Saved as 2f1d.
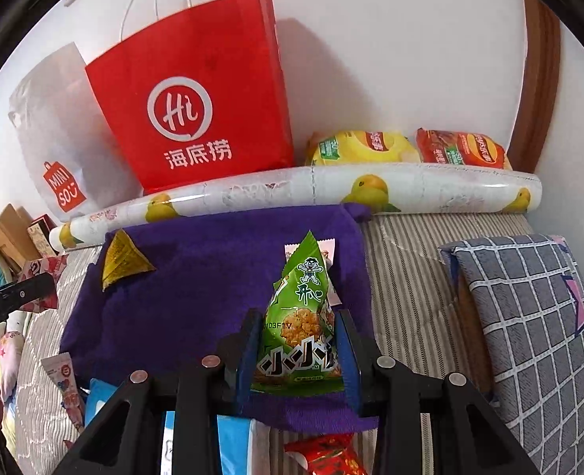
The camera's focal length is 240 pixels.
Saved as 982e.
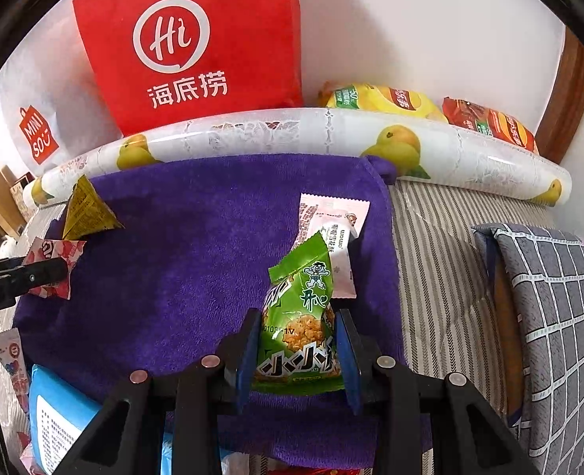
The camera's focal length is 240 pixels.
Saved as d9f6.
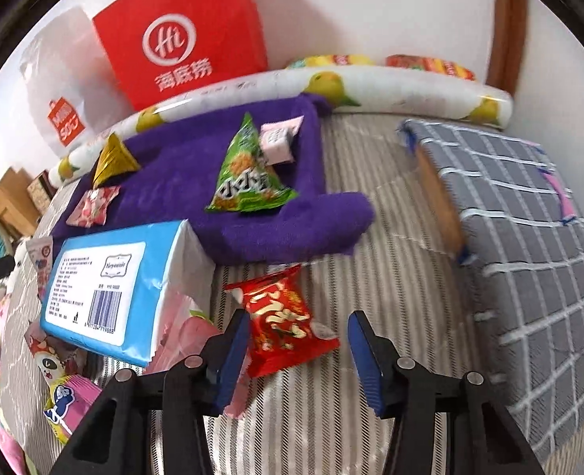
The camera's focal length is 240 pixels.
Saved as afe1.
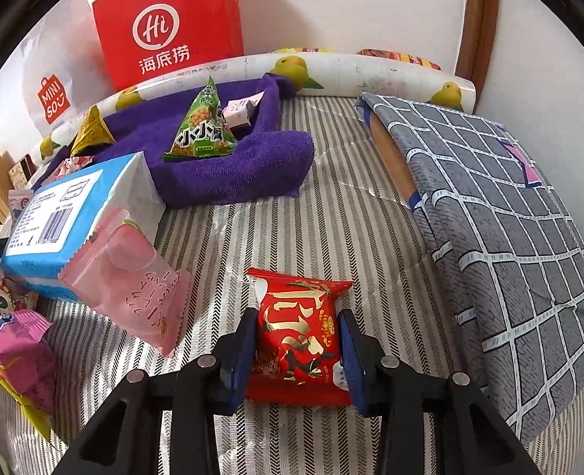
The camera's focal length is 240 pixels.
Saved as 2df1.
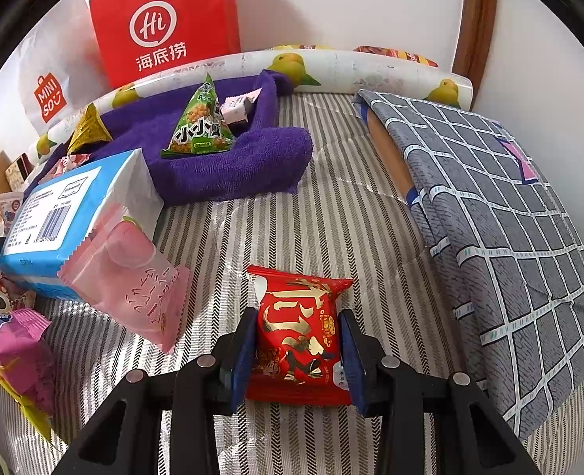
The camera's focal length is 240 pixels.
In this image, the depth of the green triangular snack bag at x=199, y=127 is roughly 6.8 inches.
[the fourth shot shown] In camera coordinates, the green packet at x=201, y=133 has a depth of 6.8 inches.
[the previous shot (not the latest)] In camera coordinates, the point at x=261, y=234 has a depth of 6.3 inches.
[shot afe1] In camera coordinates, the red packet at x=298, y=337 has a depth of 3.7 inches.
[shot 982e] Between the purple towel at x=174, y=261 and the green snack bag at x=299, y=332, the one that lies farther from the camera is the purple towel.
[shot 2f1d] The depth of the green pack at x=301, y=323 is 3.8 inches.
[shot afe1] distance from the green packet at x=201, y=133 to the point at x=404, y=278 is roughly 7.1 inches
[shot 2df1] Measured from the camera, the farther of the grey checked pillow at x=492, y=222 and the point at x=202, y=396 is the grey checked pillow at x=492, y=222.
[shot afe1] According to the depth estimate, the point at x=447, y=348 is 4.1 inches from the camera.
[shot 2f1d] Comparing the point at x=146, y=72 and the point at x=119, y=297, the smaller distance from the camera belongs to the point at x=146, y=72.
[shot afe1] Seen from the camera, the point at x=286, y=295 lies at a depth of 4.1 inches.
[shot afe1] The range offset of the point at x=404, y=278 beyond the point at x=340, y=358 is 1.7 inches.
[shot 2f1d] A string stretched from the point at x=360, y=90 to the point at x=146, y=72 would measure 11.7 inches.
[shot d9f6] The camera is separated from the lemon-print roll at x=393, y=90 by 9.9 inches.
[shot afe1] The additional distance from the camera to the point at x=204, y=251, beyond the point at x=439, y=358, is 2.0 inches.
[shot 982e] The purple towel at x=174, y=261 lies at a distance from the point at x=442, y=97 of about 16.2 inches.
